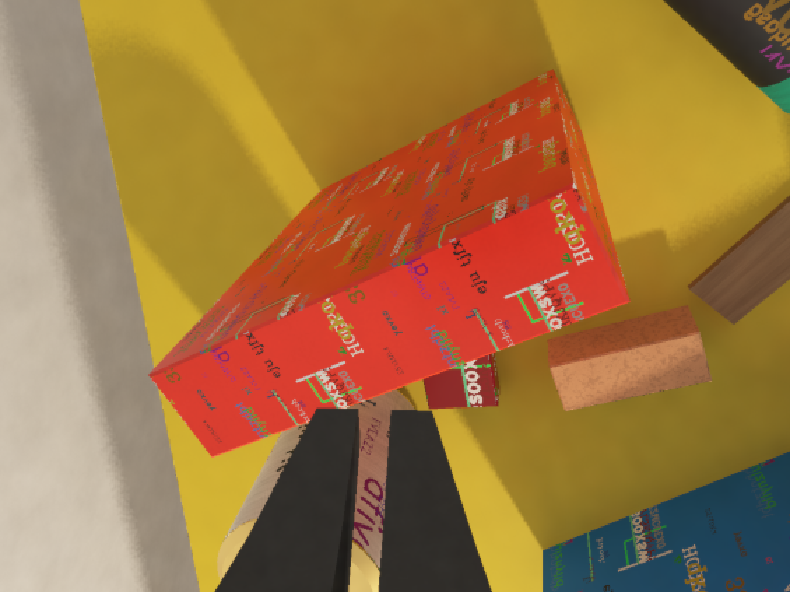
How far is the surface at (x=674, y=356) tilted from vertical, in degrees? 90°
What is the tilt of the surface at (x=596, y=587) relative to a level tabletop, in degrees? 90°
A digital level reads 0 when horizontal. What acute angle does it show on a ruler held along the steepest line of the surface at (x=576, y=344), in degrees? 90°
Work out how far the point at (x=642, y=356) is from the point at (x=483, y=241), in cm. 18.1 centimeters
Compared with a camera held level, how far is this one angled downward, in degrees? 61°
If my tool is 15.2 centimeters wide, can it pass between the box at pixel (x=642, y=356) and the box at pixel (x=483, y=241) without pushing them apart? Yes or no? No
